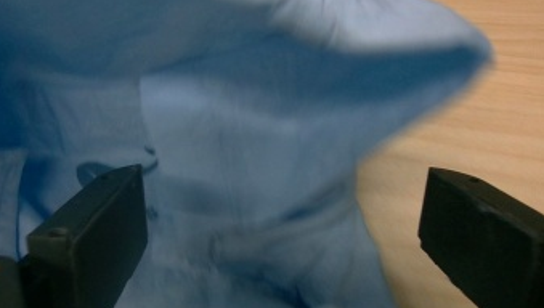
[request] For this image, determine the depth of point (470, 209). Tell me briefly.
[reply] I'd estimate 80 millimeters.
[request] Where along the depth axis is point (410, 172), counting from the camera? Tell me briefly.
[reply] That's 141 millimeters.
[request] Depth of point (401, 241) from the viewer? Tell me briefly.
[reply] Looks like 129 millimeters.
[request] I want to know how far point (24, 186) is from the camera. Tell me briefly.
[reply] 141 millimeters or so.
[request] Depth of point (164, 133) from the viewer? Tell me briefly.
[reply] 146 millimeters, roughly.
